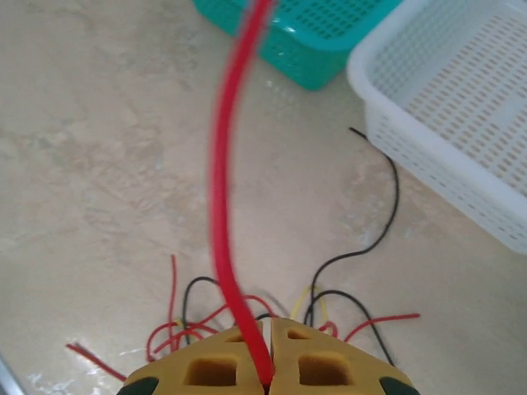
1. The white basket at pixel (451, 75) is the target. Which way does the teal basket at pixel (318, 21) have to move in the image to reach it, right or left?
right
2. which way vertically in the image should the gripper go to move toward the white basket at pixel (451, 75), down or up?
up
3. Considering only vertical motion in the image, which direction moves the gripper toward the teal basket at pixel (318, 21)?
up
